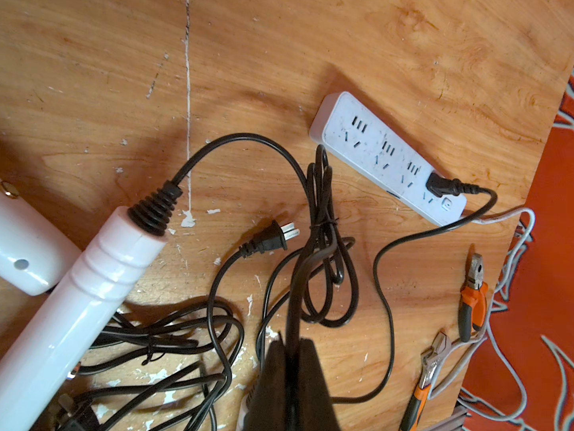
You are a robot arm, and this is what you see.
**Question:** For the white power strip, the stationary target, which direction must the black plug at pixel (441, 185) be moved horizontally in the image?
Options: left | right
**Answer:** left

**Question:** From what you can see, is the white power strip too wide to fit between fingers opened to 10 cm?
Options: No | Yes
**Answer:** No

